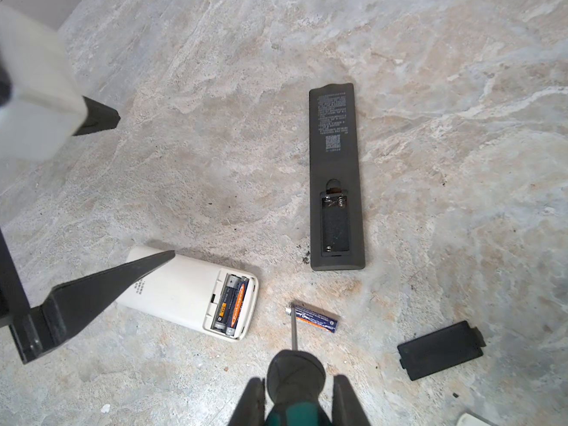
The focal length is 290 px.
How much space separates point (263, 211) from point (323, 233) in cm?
6.8

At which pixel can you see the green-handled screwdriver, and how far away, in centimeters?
(298, 397), 7.6 centimeters

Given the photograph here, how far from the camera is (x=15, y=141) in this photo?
83 mm

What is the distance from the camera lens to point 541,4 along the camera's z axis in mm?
282

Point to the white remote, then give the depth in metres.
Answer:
(179, 291), 0.256 metres

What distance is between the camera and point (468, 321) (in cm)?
20.8

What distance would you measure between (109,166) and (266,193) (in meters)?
0.20

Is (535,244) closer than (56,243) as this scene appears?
Yes

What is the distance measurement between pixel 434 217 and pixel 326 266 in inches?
3.90

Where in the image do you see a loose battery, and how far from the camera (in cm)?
(315, 317), 22.7 cm

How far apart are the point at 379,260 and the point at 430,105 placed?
150mm

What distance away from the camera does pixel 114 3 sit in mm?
467

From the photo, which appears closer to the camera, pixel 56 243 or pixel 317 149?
pixel 317 149

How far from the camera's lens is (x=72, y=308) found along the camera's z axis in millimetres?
128

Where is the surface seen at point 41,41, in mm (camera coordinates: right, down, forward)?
(-68, -45, 87)

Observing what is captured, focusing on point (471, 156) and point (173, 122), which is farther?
point (173, 122)

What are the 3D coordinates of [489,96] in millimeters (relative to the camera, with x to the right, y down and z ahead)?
(187, -97, 264)

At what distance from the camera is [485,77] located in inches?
10.68

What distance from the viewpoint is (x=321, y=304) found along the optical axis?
0.785ft

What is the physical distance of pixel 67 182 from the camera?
363mm
